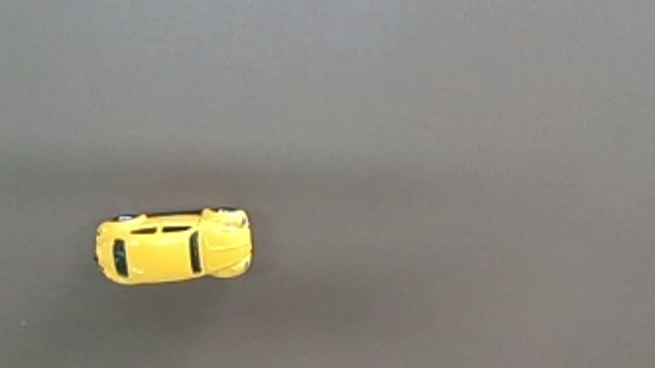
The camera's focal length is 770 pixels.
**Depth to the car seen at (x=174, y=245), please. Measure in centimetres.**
50.6cm.

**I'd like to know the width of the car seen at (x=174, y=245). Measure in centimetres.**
4.6cm.

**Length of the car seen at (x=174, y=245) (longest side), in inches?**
4.2in.

